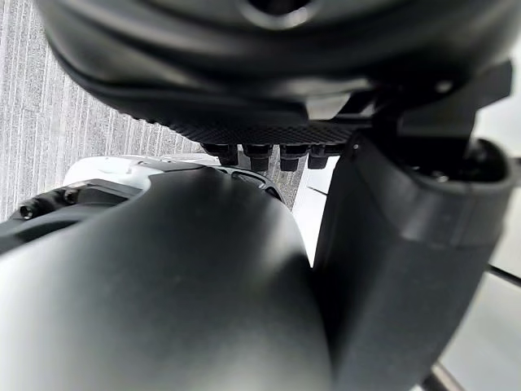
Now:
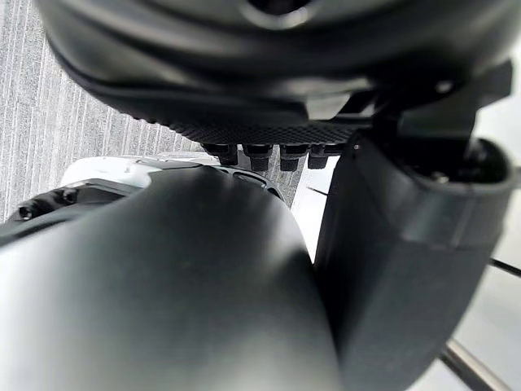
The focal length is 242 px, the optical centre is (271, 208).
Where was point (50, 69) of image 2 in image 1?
[53, 76]
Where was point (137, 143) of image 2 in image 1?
[139, 146]
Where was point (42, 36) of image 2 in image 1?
[45, 43]
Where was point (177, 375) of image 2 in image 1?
out of view
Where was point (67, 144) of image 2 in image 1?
[72, 149]
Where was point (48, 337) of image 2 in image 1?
out of view
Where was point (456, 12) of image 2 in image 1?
on the gripper
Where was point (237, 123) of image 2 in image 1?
on the gripper
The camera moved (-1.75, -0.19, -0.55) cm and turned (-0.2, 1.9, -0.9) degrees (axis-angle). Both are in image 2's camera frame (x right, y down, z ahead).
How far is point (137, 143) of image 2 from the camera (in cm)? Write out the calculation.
Same point in image 1: (139, 146)
Lens distortion: small
With the camera's turn undone = (139, 146) rotated by (0.2, -1.9, 0.9) degrees = (129, 142)
Disparity in x = 129 - 137 = -8 px, too small to triangulate
Depth ≈ 60.7 cm
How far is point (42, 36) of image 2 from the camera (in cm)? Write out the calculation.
Same point in image 1: (45, 43)
Lens distortion: too large to triangulate
Depth ≈ 54.9 cm
